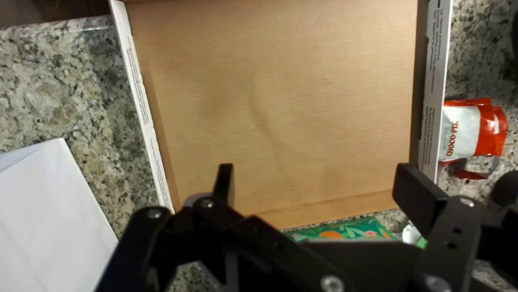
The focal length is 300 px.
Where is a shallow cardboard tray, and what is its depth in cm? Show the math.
Location: (283, 101)
Endpoints: (138, 113), (440, 113)
Size in pixels = 440 - 138 = 302 px
True size ≈ 41.1 cm
Distance = focal length × true size / size in pixels = 300 × 41.1 / 302 = 40.8 cm
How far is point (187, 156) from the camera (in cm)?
42.1
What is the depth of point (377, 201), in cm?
47.6
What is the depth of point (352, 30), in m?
0.398
